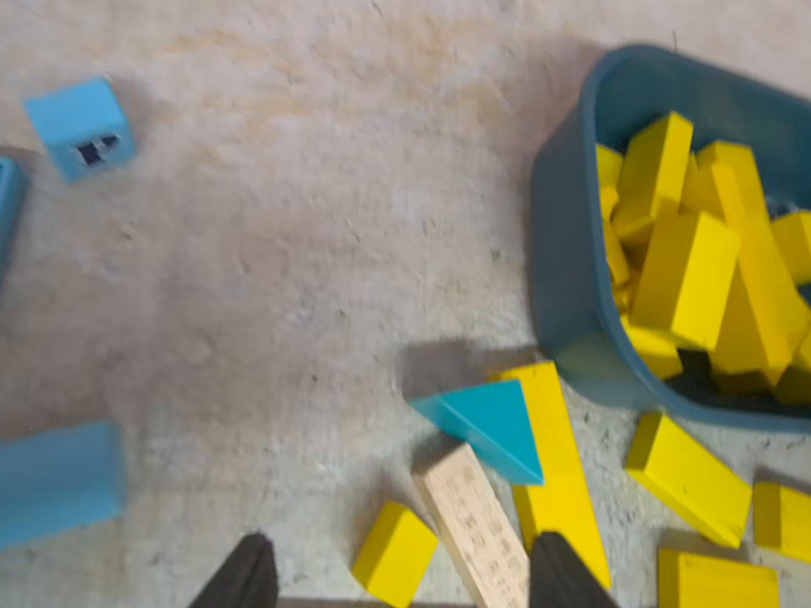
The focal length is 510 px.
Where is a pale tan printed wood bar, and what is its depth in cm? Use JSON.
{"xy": [478, 546], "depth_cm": 19.9}
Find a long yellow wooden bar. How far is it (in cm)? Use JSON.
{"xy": [553, 453], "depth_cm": 22.1}
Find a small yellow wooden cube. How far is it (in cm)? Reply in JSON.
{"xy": [396, 565], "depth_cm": 18.3}
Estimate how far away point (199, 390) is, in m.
0.196
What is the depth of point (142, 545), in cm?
17.6
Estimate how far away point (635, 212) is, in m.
0.249
